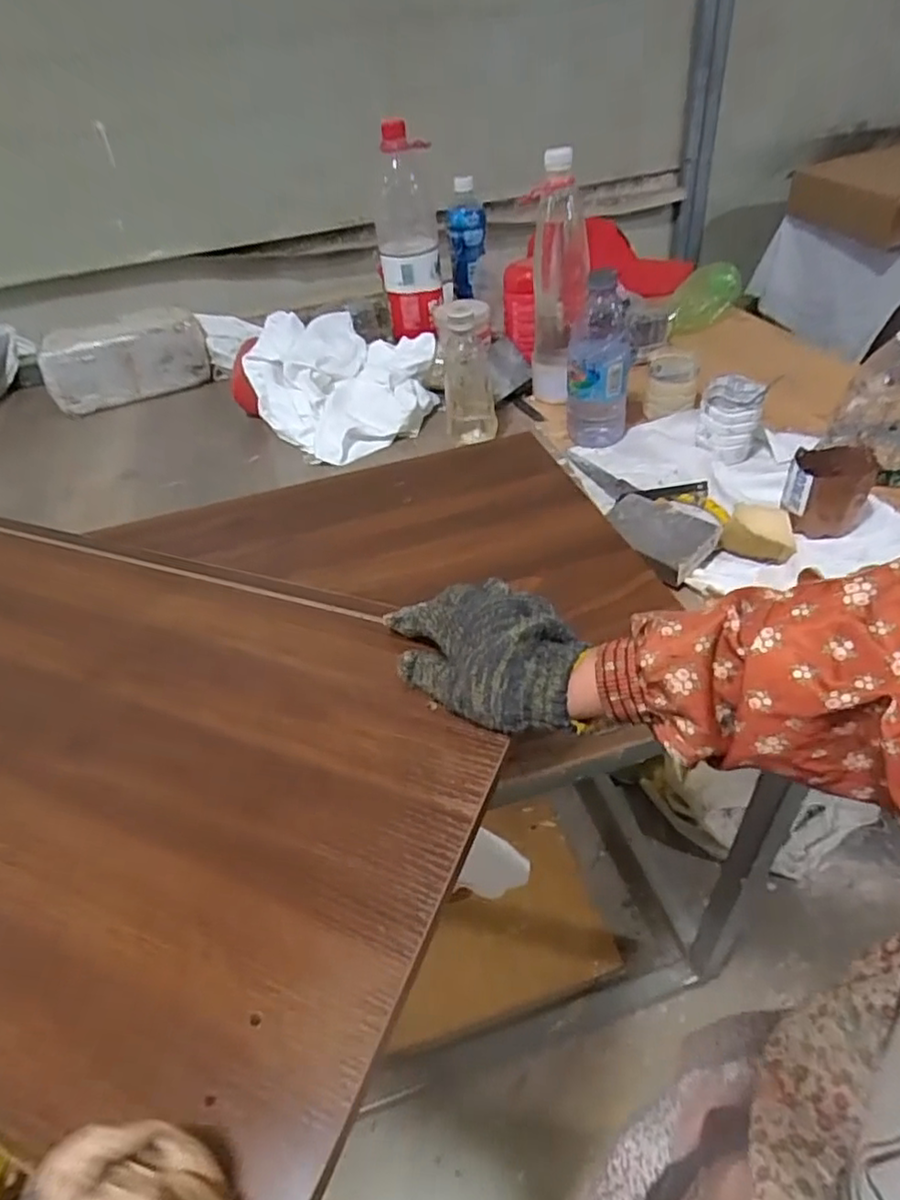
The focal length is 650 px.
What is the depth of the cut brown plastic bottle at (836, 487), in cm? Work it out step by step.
Edges: (785, 484), (876, 484)
True span ≈ 8.6 cm
Span in the image = 876 - 785 = 91 px
Depth = focal length * true span / span in the image = 650 * 8.6 / 91 = 61.4 cm
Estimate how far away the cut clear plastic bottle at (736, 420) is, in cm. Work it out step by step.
Edges: (731, 374), (731, 465)
True span ≈ 10.2 cm
Span in the image = 465 - 374 = 91 px
Depth = focal length * true span / span in the image = 650 * 10.2 / 91 = 72.9 cm
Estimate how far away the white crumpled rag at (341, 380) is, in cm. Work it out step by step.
Edges: (244, 359), (433, 359)
True span ≈ 25.6 cm
Span in the image = 433 - 244 = 189 px
Depth = focal length * true span / span in the image = 650 * 25.6 / 189 = 88.0 cm
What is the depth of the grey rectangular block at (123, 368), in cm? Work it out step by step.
Edges: (42, 380), (205, 339)
True span ≈ 25.4 cm
Span in the image = sqrt((205 - 42)^2 + (380 - 339)^2) = 168 px
Depth = focal length * true span / span in the image = 650 * 25.4 / 168 = 98.3 cm
